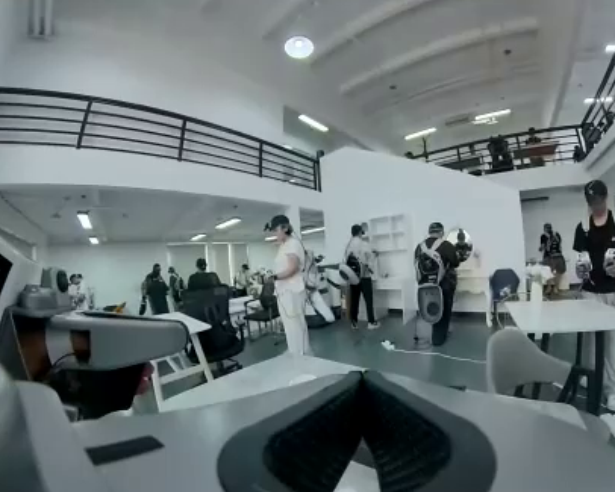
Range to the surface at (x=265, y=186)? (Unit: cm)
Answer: roughly 437.3 centimetres
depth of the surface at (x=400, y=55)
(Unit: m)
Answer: roughly 4.535 metres
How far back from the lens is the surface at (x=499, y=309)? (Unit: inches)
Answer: roughly 106.4 inches
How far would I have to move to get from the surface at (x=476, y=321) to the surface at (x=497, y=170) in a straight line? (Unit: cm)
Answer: roughly 376.3 centimetres
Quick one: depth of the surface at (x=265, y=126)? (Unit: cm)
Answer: roughly 485.9 centimetres
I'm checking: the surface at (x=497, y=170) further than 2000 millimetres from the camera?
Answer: yep
